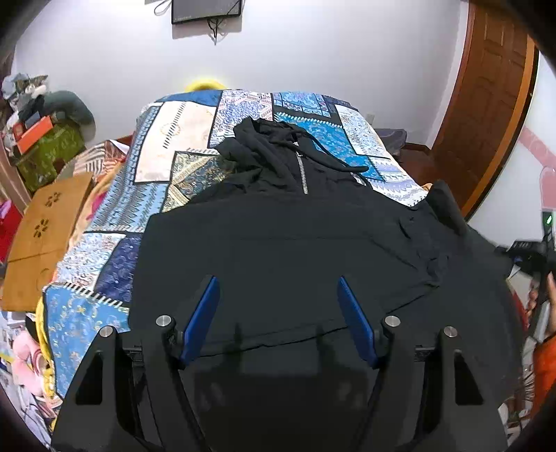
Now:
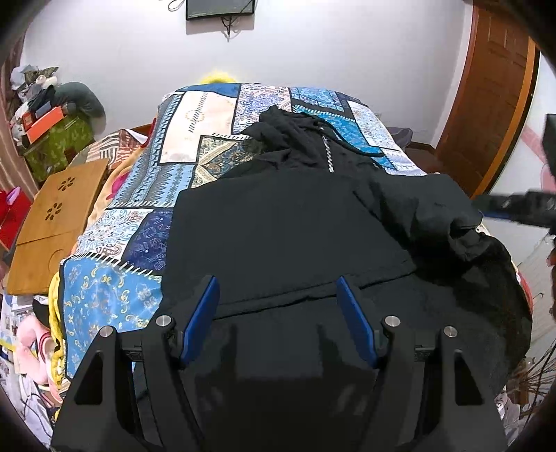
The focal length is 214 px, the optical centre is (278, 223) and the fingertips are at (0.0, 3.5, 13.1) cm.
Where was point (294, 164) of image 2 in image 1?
[262, 187]
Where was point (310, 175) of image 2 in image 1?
[279, 199]
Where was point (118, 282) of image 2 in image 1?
[92, 312]
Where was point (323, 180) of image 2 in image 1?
[294, 204]
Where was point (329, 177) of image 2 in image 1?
[300, 200]
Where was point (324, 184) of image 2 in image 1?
[296, 207]
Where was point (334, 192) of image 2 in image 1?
[309, 213]
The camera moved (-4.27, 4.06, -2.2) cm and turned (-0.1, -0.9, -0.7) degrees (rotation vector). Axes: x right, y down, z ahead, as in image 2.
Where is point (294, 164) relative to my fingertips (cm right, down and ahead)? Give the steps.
Same point in image 1: (262, 187)
Lens distortion: small
Corrected for the turn = (262, 187) rotated by (0.1, 0.9, 0.7) degrees = (266, 186)
Parallax in x = 266 - 294 = -28 px
Pixels from centre = 266 - 278 = -12 px
Depth = (focal length * move right - pixels from centre * move ahead) / parallax = (214 * (-4.27) - (-12) * (-2.2)) / (-28) = (-913.78 - 26.4) / (-28) = -940.18 / (-28) = 33.6 cm
Right of the camera ~ 2.6 cm
Down from the camera ~ -9.6 cm
Offset = (right, down, depth) - fingertips = (2.6, -9.6, 33.6) - (0.0, 3.5, 13.1) = (2.6, -13.1, 20.5) cm
Between the fingers? no
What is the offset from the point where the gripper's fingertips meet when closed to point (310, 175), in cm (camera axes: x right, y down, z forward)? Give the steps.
Same point in image 1: (279, 199)
Lens distortion: small
Corrected for the turn = (279, 199) rotated by (0.1, 0.9, 0.7) degrees = (283, 199)
Parallax in x = 283 - 310 = -27 px
Pixels from centre = 283 - 278 = 5 px
Depth = (focal length * move right - pixels from centre * move ahead) / parallax = (214 * (-4.27) - 5 * (-2.2)) / (-27) = (-913.78 - (-11)) / (-27) = -902.78 / (-27) = 33.4 cm
Right of the camera ~ 5.1 cm
Down from the camera ~ -7.7 cm
Offset = (right, down, depth) - fingertips = (5.1, -7.7, 33.4) - (0.0, 3.5, 13.1) = (5.1, -11.2, 20.3) cm
Between the fingers? no
